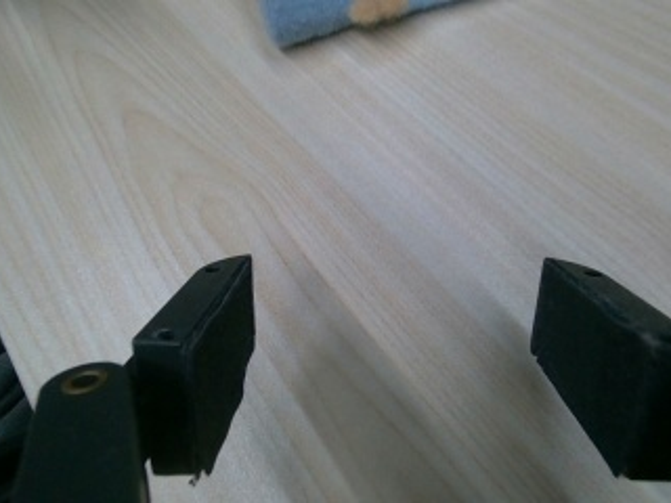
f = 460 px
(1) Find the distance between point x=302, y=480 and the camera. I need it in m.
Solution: Estimated at 0.109 m.
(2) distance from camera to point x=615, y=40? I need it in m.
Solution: Depth: 0.138 m.
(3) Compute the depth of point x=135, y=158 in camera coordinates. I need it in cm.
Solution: Somewhere near 15.6 cm.
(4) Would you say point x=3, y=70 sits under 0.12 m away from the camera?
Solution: no
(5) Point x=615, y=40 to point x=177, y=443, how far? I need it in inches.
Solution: About 6.4 in, straight-line.
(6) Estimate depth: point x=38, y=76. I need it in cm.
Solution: Its depth is about 17.9 cm.
